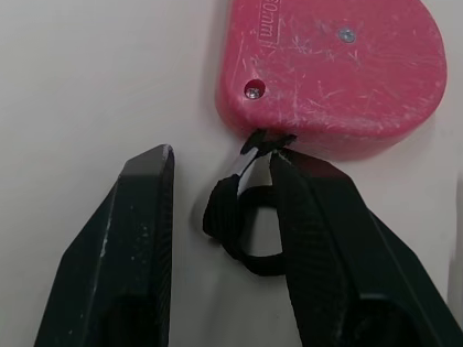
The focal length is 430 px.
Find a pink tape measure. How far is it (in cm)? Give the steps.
Location: (337, 63)
Edge pixels: (226, 34), (445, 84)
Size in the image = √((445 − 226)² + (84 − 34)²) = 225 px
Actual size ≈ 5.8 cm
Distance = focal length × actual size / size in the image = 430 × 5.8 / 225 = 11.1 cm
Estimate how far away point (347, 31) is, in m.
0.112
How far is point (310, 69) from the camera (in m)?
0.104
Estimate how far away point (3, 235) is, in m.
0.098
